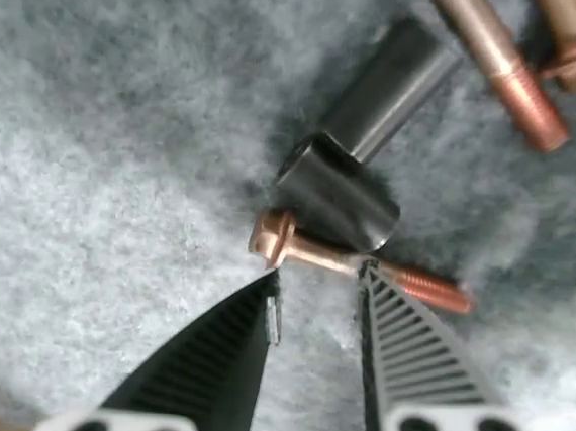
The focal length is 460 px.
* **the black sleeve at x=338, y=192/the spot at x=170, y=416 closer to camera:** the spot at x=170, y=416
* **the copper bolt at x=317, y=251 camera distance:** 13.7 centimeters
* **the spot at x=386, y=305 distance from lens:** 10.8 centimeters
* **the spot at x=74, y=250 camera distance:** 15.3 centimeters
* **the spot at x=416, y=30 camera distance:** 11.1 centimeters
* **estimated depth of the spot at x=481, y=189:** 13.3 centimeters
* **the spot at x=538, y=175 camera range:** 13.0 centimeters
